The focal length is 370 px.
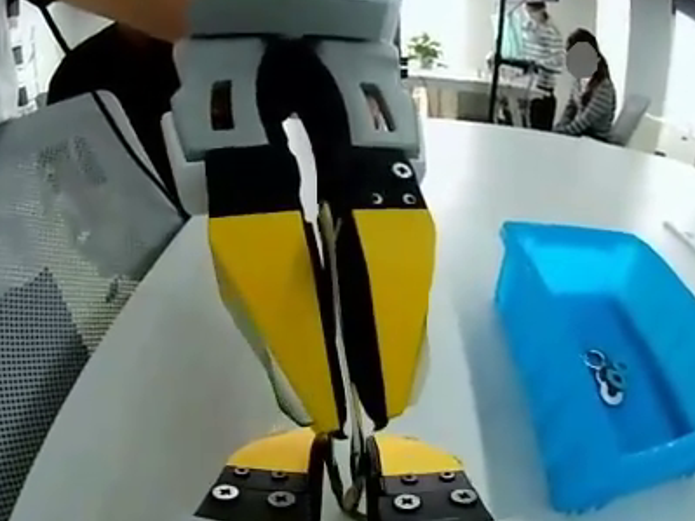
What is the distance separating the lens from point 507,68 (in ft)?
5.970

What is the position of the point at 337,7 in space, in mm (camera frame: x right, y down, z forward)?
(-4, -90, 108)

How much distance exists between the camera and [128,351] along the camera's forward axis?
19.1 centimetres

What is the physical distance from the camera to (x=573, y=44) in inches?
58.79

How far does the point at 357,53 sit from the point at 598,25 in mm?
4641

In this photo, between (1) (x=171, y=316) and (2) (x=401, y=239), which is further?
(1) (x=171, y=316)

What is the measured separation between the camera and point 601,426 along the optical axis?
94 mm

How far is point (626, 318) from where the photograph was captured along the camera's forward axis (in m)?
0.205

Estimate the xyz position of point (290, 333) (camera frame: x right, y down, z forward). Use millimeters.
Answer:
(-11, 14, 69)

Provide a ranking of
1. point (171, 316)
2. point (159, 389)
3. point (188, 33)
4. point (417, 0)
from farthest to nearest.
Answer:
point (417, 0), point (171, 316), point (159, 389), point (188, 33)

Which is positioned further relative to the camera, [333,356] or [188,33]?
[188,33]

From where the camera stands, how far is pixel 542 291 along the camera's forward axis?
15.7cm

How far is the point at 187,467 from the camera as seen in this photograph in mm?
133

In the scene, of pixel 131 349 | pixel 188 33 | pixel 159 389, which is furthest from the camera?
pixel 131 349

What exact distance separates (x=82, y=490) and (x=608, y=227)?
1.602ft

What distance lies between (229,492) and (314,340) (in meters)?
0.044

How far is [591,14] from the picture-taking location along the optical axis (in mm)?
2848

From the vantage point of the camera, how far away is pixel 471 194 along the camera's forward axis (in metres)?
0.391

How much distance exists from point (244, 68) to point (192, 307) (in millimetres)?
170

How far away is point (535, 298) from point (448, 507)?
12.5cm

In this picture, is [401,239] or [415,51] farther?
[415,51]

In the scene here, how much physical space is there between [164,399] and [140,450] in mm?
33

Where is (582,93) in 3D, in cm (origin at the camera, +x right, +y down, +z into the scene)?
(136.7, -98.6, 166.2)
